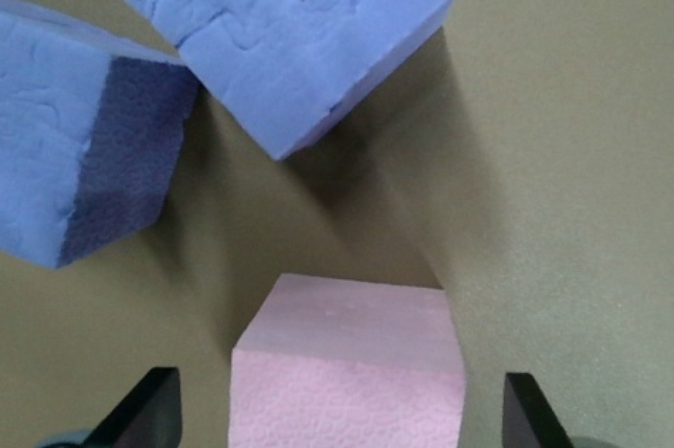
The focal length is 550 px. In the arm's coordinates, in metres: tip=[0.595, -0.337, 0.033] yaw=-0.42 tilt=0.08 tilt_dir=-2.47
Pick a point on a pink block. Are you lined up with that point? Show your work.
Pink block: at (345, 409)
Spot straight below the gripper: (343, 400)
Offset right in the image ≈ 0.004 m
Offset up in the image ≈ 0.011 m
Image right, in the arm's axes = (cos(yaw), sin(yaw)) = (cos(-0.42), sin(-0.42)) = (0.913, -0.408)
Image up, in the arm's axes = (-sin(yaw), cos(yaw)) = (0.408, 0.913)
Move = offset right × image right + offset up × image up = 0.004 × (0.913, -0.408) + 0.011 × (0.408, 0.913) = (0.008, 0.008) m
Target = tip + move = (0.595, -0.337) + (0.008, 0.008) = (0.603, -0.329) m
Length of the move = √(0.008² + 0.008²) = 0.011 m
Lined up (within 0.02 m)? 0.011 < 0.02, so yes
